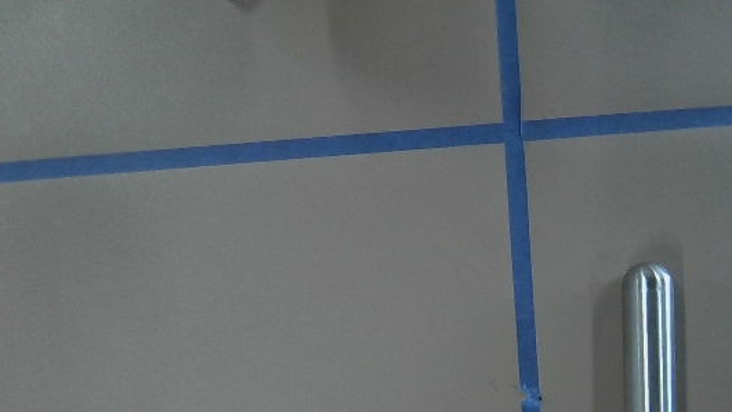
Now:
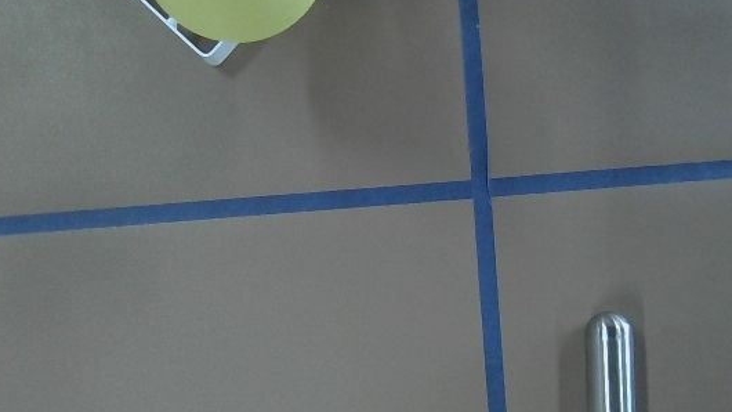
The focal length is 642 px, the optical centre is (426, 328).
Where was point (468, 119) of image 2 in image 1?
[500, 57]
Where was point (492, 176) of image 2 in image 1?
[525, 118]
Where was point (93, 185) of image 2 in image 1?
[100, 129]
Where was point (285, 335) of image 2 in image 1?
[305, 288]
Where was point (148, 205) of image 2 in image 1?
[159, 149]
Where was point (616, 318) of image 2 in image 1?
[656, 269]
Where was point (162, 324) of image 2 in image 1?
[175, 276]
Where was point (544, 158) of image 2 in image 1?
[580, 99]
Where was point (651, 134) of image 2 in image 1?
[693, 74]
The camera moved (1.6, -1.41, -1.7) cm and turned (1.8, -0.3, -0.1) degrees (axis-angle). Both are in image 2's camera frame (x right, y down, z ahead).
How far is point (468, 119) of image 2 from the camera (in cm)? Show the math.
Same point in image 1: (500, 57)
Lens distortion: small
Corrected for the turn = (500, 57) rotated by (-1.8, 0.3, 0.1) degrees = (503, 80)
Shift in y = 80 − 119 = -39 px
Pixels from centre = 80 − 328 = -248 px
Depth = (focal length × move down − pixels from centre × move ahead) / shift = (642 × (-1.41) − (-248) × (-1.7)) / (-39) = (-905.22 − 421.6) / (-39) = -1326.82 / (-39) = 34.0 cm
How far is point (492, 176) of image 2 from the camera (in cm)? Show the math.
Same point in image 1: (525, 118)
Lens distortion: small
Corrected for the turn = (525, 118) rotated by (-1.8, 0.3, 0.1) degrees = (528, 140)
Shift in x = 528 − 492 = 36 px
Pixels from centre = 528 − 426 = 102 px
Depth = (focal length × move right − pixels from centre × move ahead) / shift = (642 × 1.6 − 102 × (-1.7)) / 36 = (1027.2 − (-173.4)) / 36 = 1200.6 / 36 = 33.3 cm
